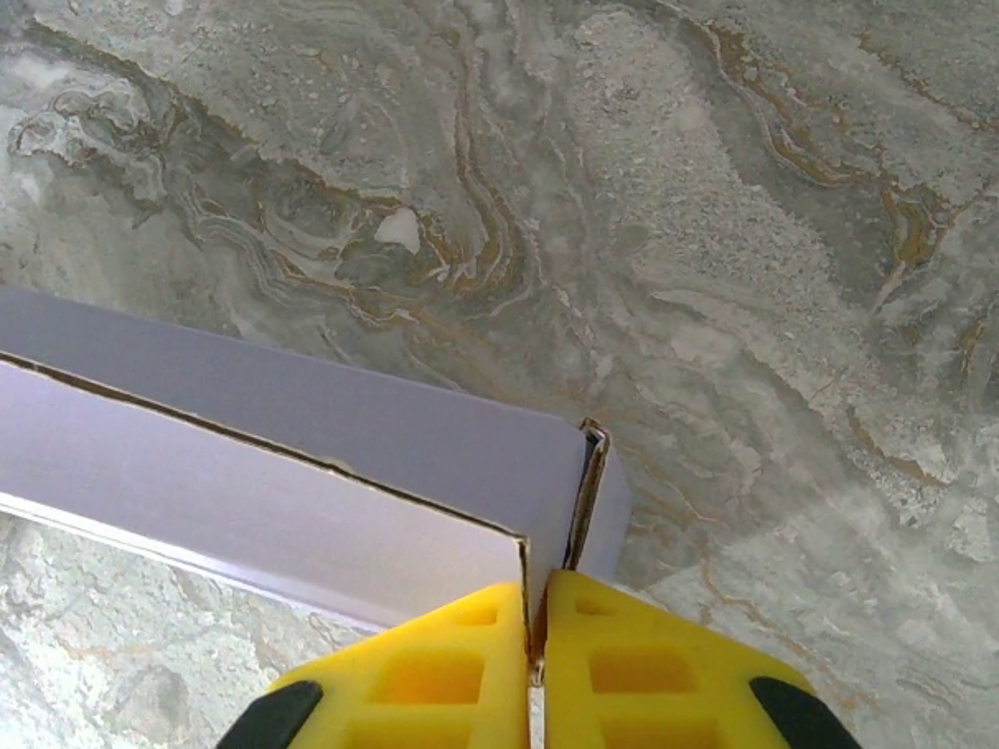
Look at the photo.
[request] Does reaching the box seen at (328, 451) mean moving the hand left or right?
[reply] I'm going with left.
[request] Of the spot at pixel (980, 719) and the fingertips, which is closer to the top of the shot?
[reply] The fingertips are nearer the top of the shot than the spot at pixel (980, 719).
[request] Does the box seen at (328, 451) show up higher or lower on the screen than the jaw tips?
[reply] In the photo, the box seen at (328, 451) appears higher than the jaw tips.
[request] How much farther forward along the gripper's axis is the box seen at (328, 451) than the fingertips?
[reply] Around 1.5 centimetres to go.
